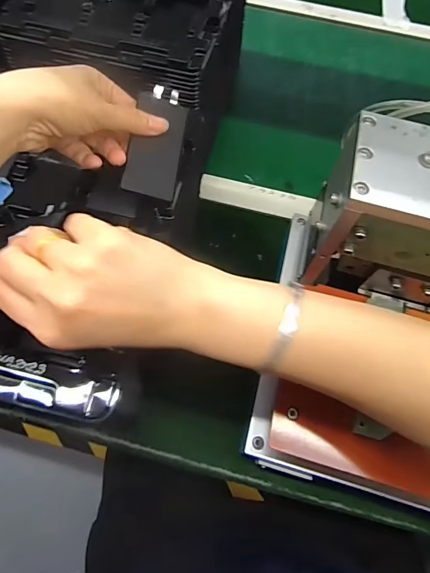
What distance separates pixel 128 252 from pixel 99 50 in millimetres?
271

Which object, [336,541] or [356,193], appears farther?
[336,541]

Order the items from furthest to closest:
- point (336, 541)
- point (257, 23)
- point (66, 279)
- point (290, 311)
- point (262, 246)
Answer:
point (257, 23) → point (336, 541) → point (262, 246) → point (290, 311) → point (66, 279)

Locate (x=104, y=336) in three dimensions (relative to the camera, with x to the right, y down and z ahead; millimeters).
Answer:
(-58, 24, 220)

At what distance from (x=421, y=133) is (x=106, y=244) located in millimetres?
225

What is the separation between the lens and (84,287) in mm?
204

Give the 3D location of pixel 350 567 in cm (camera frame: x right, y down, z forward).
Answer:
(16.2, 32.9, 54.5)

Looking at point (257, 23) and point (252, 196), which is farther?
point (257, 23)

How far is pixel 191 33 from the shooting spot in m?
0.375

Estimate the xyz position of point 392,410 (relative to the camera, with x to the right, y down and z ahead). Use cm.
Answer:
(9.7, 6.5, 23.4)

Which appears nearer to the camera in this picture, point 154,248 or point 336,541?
point 154,248

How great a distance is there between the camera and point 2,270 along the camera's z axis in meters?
0.217

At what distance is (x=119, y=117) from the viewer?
10.99 inches

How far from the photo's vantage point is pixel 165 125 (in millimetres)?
306

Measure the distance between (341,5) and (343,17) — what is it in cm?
5.7

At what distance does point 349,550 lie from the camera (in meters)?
0.557

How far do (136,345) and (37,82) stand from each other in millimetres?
173

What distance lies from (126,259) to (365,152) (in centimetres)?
17.2

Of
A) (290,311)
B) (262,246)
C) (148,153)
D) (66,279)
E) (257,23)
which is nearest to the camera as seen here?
(66,279)

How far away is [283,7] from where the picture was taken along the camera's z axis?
67.6 cm

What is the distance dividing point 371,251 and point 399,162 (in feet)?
0.219

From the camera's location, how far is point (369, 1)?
0.699 m

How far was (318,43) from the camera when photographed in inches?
25.79
